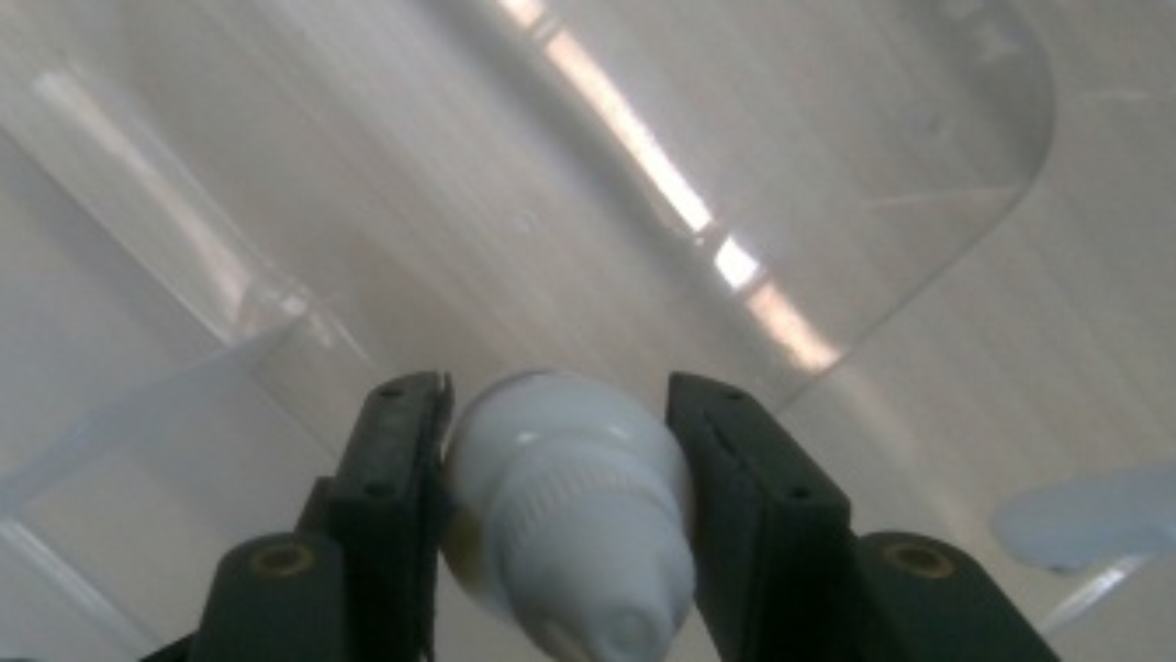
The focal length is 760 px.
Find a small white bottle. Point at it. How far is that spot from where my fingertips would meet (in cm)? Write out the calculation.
Where the fingertips would meet: pixel (541, 425), depth ≈ 11.2 cm
Small white bottle: pixel (568, 471), depth ≈ 8.0 cm
Ahead = object depth - fingertip depth = 8.0 - 11.2 = -3.2 cm
Right of the fingertips ≈ 0.0 cm
Down from the fingertips ≈ 0.3 cm
Distance = √(ahead² + right² + down²) = √((-3.2)² + 0.0² + 0.3²) = 3.2 cm
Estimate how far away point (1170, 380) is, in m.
0.184
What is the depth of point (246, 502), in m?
0.184
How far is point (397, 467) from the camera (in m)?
0.081
